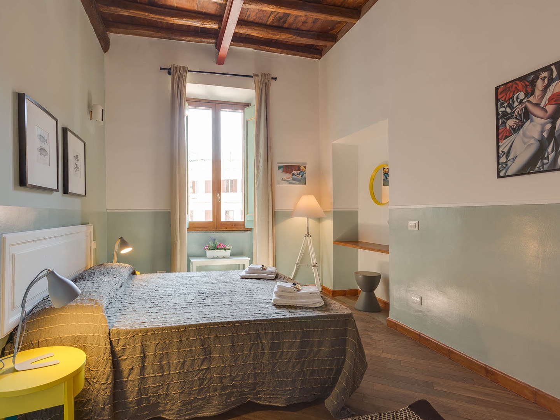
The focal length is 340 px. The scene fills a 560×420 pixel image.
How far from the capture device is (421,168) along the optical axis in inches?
123

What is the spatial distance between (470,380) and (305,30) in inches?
171

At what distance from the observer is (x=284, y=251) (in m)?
4.91

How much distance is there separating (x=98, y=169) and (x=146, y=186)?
0.65m

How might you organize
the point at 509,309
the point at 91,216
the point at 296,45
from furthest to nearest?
the point at 296,45
the point at 91,216
the point at 509,309

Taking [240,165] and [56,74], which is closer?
[56,74]

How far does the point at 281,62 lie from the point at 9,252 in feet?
14.0

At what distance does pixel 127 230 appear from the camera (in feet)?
14.1

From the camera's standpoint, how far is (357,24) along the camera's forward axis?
413 cm

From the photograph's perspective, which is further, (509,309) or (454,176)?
(454,176)

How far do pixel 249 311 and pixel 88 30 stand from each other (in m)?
3.30

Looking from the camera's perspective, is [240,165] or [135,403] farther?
[240,165]

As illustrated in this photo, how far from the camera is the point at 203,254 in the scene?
16.3ft

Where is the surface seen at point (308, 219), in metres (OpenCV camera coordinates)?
(0.43, 0.15, 5.04)

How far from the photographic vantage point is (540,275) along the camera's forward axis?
2.12 meters

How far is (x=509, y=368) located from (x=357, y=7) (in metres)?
3.96

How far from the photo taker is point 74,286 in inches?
60.7

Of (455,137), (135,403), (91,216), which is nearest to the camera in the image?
(135,403)

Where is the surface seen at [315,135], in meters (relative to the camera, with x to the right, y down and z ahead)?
(0.54, -1.12, 5.08)

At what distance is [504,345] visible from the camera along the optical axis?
235cm

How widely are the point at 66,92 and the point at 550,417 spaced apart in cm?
403

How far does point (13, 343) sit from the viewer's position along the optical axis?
1.74 m

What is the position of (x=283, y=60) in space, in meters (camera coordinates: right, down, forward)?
(0.05, -2.20, 4.95)
